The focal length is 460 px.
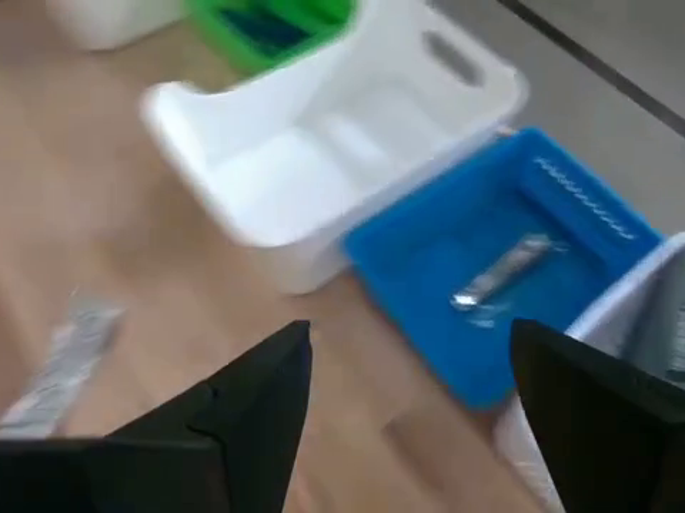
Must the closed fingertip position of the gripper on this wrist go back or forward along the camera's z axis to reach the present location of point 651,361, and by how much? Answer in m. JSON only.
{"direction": "forward", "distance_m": 0.104}

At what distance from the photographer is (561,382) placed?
80 millimetres

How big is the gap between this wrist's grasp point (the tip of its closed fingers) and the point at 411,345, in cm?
17.7

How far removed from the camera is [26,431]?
10.21 inches

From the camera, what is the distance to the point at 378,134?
1.153 ft

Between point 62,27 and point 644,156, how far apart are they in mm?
1410

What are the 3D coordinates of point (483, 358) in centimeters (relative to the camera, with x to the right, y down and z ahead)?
(8.5, 6.1, 27.1)

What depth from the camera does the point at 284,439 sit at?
8.4cm

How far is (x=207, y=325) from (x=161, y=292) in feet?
0.126

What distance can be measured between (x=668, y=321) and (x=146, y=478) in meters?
0.241

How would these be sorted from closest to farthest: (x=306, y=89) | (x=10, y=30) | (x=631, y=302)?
(x=631, y=302) → (x=306, y=89) → (x=10, y=30)

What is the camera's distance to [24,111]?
14.60 inches

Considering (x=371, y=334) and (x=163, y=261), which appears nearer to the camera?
(x=371, y=334)

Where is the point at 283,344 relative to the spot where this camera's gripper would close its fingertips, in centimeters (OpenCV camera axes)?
(-3.0, -0.1, -1.7)

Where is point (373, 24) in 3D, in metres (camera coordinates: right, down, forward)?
(0.023, -0.167, 0.330)

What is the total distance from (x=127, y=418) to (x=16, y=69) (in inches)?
12.26

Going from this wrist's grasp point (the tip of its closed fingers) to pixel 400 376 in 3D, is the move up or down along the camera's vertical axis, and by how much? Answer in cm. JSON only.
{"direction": "down", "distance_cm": 5.3}

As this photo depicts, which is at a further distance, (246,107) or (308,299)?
(246,107)

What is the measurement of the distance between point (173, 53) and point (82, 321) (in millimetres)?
241

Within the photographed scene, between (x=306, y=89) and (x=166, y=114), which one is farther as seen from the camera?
(x=306, y=89)

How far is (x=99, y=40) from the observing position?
39.7cm

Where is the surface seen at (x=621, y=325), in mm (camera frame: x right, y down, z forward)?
(148, 37, 234)

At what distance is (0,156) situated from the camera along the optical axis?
351mm

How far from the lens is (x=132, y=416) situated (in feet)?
0.869

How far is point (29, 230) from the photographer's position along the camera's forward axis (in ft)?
1.055

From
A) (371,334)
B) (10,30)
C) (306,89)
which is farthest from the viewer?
(10,30)

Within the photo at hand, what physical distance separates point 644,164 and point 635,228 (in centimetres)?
124.0
